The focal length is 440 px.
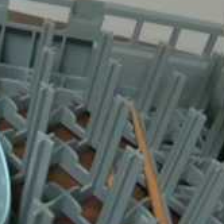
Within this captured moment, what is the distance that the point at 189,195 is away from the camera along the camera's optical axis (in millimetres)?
364

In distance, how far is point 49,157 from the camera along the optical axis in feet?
0.83

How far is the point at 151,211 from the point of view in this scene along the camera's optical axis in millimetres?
345

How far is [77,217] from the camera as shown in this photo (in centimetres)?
31.1

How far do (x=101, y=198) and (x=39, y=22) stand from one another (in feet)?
0.67

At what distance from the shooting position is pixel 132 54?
45.6 centimetres

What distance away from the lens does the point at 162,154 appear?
0.39 m

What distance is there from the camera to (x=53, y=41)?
0.44 m

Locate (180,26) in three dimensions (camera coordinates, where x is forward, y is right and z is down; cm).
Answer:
(45.1, 6.7, -8.7)

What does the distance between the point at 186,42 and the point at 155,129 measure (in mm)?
143

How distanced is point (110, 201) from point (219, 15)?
40.3 centimetres

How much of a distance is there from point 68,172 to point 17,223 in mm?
77

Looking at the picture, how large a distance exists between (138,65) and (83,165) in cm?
14.3

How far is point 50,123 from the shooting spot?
397mm

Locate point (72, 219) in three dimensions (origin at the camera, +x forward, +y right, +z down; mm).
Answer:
(312, -29, 74)

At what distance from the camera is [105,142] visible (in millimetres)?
350

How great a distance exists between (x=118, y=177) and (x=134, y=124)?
5.76 inches

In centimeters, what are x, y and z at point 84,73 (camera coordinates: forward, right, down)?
(46.2, -3.0, -4.1)
